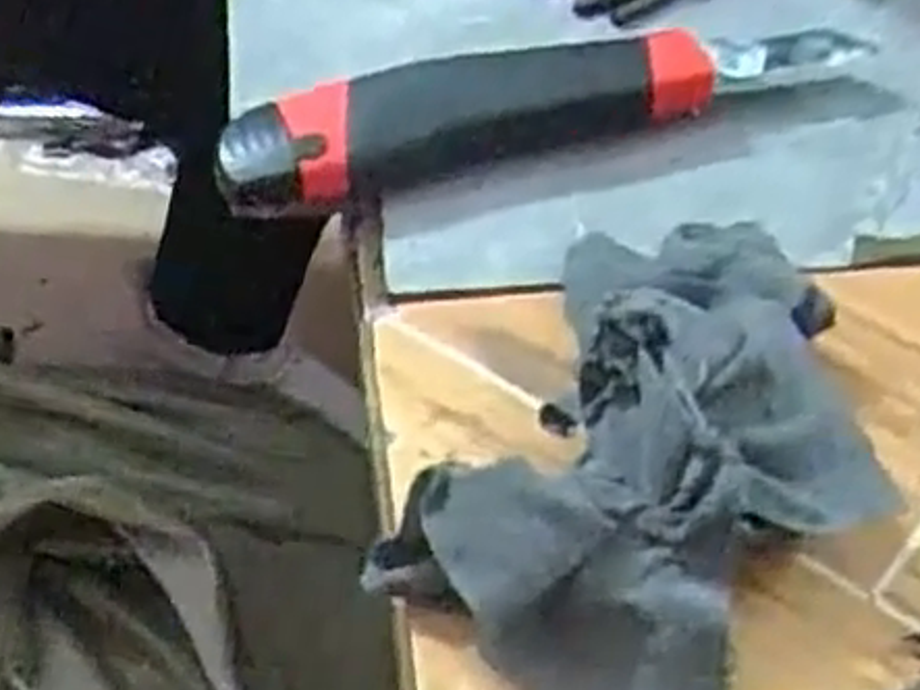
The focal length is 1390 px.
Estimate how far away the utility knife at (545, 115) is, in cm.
39.8
